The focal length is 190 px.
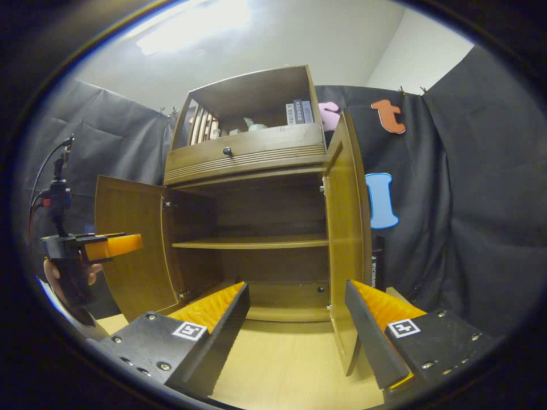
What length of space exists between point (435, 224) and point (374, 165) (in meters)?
0.502

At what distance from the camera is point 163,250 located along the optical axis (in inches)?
21.03

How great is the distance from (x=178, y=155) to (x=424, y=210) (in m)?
1.159

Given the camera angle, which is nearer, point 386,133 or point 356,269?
point 356,269

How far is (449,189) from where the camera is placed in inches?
26.24

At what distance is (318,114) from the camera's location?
0.503 metres

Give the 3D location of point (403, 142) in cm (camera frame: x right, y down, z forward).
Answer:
(71.8, -41.6, 77.9)

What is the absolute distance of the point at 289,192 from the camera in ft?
2.784

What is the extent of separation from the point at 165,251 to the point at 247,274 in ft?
1.516

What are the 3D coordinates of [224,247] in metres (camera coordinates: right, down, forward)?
(-0.149, 0.145, 0.523)

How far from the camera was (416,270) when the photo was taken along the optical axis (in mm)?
690

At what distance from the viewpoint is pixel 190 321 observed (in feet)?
0.255

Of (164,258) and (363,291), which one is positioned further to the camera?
(164,258)

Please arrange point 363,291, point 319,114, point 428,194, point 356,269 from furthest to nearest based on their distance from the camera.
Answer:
point 428,194, point 319,114, point 356,269, point 363,291

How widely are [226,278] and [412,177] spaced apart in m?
1.174

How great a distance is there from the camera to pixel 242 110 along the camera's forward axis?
0.909 metres

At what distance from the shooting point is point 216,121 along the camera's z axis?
0.988 metres
